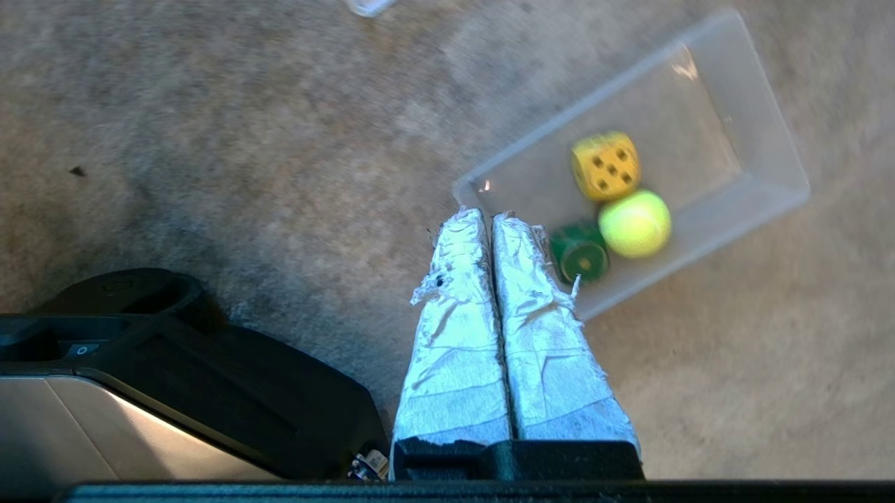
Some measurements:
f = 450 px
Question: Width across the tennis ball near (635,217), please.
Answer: 63 mm

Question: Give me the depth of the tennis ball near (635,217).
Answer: 416 mm

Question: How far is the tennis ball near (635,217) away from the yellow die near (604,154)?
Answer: 66 mm

